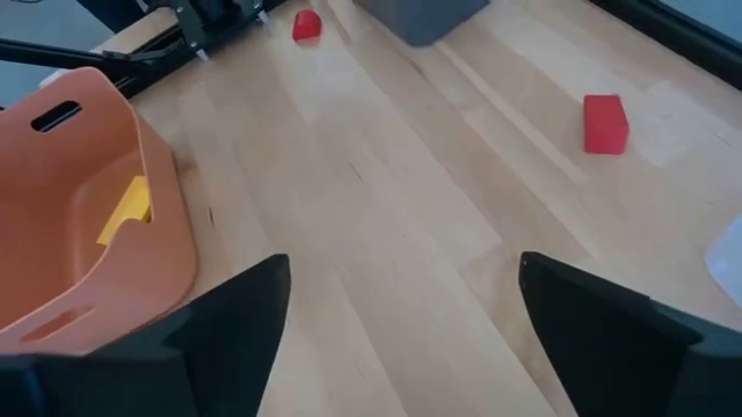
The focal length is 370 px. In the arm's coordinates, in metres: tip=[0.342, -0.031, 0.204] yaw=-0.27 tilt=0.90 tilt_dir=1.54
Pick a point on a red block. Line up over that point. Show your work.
Red block: at (606, 123)
Where the gripper would land: (461, 354)
Offset right in the picture ~ 0.142 m
Offset up in the picture ~ 0.175 m
Picture right, in the arm's axes = (cos(yaw), sin(yaw)) = (cos(-0.27), sin(-0.27)) = (0.964, -0.267)
Picture up, in the arm's axes = (-sin(yaw), cos(yaw)) = (0.267, 0.964)
Move = offset right * picture right + offset up * picture up = 0.142 * (0.964, -0.267) + 0.175 * (0.267, 0.964) = (0.184, 0.131) m
Goal = tip + move = (0.342, -0.031) + (0.184, 0.131) = (0.526, 0.100) m
Distance to move = sqrt(0.184**2 + 0.131**2) = 0.226 m
Lined up before moving (within 0.02 m)? 0.226 >= 0.02, so no
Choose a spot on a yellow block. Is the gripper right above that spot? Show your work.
Yellow block: at (135, 206)
Where the gripper would land: (461, 354)
Offset right in the picture ~ -0.334 m
Offset up in the picture ~ 0.161 m
Picture right, in the arm's axes = (cos(yaw), sin(yaw)) = (cos(-0.27), sin(-0.27)) = (0.964, -0.267)
Picture up, in the arm's axes = (-sin(yaw), cos(yaw)) = (0.267, 0.964)
Move = offset right * picture right + offset up * picture up = -0.334 * (0.964, -0.267) + 0.161 * (0.267, 0.964) = (-0.279, 0.244) m
Goal = tip + move = (0.342, -0.031) + (-0.279, 0.244) = (0.063, 0.213) m
Distance to move = sqrt((-0.279)**2 + 0.244**2) = 0.371 m
Lined up (within 0.02 m)? 0.371 >= 0.02, so no
